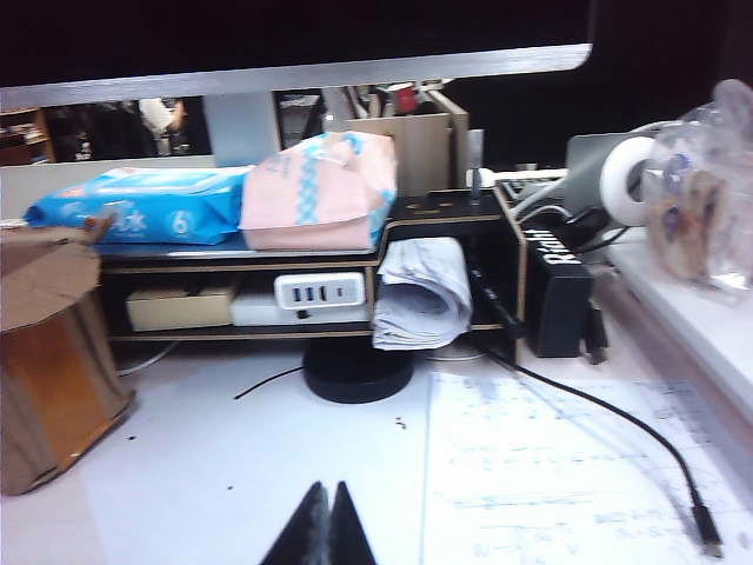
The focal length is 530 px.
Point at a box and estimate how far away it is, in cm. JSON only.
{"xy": [64, 397], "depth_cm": 37.8}
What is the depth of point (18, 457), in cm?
35.5
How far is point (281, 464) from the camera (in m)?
0.38
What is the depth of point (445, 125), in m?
0.61
